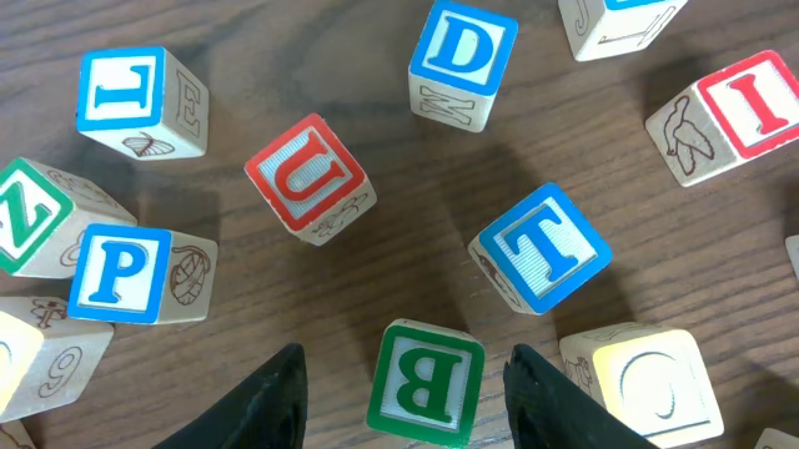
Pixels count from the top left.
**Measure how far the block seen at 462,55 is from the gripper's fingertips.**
The distance separating the block seen at 462,55 from the fingertips is 0.098 m.

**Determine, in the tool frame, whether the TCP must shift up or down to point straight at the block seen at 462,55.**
In the end effector's frame, pointing straight at the block seen at 462,55 requires the gripper to move up.

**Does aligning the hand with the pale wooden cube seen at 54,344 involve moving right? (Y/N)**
N

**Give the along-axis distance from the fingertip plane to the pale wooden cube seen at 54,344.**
To be level with the pale wooden cube seen at 54,344, the gripper must still advance 0.026 m.

